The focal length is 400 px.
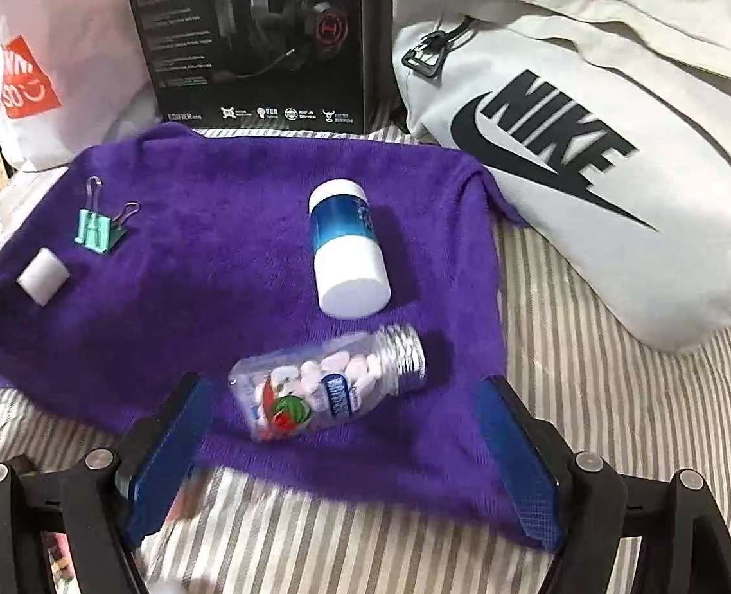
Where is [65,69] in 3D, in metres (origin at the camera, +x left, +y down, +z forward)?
(0.254, -0.190, 0.221)

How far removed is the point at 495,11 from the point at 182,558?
35.0 centimetres

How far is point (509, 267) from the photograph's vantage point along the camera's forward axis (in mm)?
233

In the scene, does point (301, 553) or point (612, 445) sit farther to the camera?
point (612, 445)

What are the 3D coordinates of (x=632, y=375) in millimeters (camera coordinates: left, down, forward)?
(-154, 47, 187)

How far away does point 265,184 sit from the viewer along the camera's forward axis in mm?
263

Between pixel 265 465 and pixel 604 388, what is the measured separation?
17.6 cm

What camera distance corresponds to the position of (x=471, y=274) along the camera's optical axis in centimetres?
19.1

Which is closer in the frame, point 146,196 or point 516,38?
point 516,38

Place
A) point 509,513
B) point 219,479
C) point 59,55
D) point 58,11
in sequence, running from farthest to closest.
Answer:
1. point 59,55
2. point 58,11
3. point 219,479
4. point 509,513

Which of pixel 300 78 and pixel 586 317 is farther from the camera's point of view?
pixel 300 78

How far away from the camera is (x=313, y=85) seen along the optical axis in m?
0.288

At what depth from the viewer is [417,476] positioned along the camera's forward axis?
15.3 centimetres

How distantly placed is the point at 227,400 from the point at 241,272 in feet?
0.261

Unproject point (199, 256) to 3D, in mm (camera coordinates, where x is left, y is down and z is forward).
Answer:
(104, -25, 233)

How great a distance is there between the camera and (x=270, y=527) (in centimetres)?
14.9

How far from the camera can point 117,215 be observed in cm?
25.9

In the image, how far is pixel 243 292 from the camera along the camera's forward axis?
21.7 cm

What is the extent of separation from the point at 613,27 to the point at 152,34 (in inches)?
13.92

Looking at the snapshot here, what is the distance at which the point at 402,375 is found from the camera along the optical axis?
0.536ft

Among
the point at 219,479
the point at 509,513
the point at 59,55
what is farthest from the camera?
the point at 59,55

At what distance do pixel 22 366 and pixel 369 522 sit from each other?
0.743 ft

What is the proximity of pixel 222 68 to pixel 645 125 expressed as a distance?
12.39 inches
